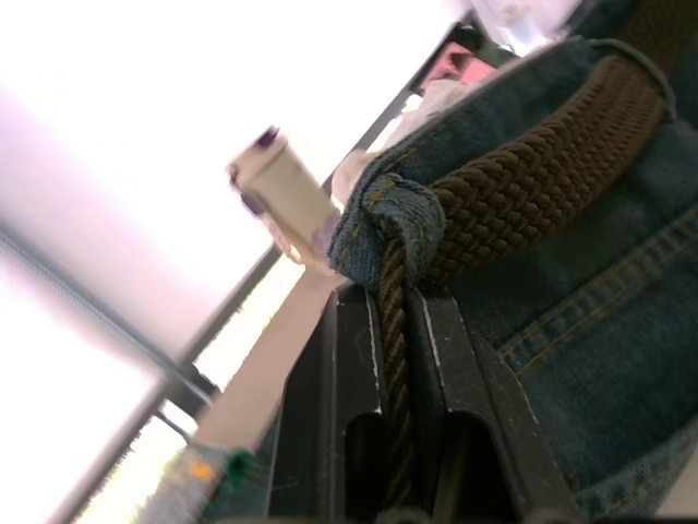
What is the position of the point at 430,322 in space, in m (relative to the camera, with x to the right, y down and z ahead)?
(0.013, 0.010, 0.070)

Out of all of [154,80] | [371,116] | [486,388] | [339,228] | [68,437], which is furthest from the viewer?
[371,116]

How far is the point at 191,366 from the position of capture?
2.174 feet

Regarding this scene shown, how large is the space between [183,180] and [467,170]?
0.734 metres

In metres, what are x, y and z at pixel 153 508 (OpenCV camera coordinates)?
(-0.173, 0.220, 0.377)

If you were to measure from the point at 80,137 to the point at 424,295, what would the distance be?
77.9 centimetres

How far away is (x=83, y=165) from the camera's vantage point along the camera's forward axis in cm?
67.5

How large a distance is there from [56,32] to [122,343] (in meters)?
0.523

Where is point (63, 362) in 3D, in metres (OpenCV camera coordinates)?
(-0.393, 0.142, 0.587)

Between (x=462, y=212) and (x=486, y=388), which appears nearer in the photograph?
(x=486, y=388)

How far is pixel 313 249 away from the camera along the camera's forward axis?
0.519 m

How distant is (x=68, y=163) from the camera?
0.665 m

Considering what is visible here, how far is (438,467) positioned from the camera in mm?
60

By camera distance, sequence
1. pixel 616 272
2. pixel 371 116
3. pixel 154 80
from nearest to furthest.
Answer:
pixel 616 272 < pixel 154 80 < pixel 371 116

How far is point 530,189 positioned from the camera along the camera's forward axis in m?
0.098

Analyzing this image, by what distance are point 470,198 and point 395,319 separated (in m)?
0.035

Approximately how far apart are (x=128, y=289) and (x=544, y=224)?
680mm

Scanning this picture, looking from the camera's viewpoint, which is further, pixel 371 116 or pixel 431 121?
pixel 371 116

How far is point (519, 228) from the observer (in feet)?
0.322

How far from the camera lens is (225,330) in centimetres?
71.0

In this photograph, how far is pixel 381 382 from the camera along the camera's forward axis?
0.062m

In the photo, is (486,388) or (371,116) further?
(371,116)

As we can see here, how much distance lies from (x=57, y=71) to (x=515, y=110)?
2.673ft
